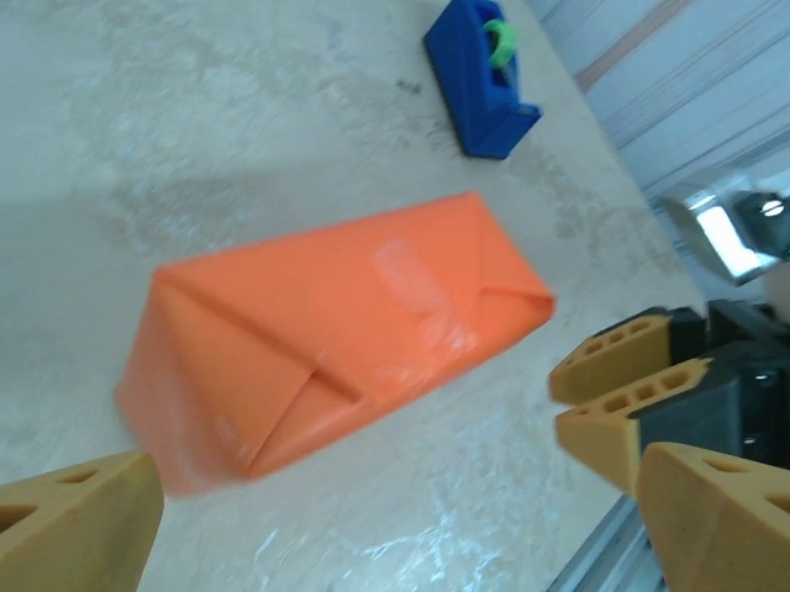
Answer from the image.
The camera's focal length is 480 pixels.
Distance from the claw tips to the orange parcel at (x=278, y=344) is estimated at 6.9 centimeters.
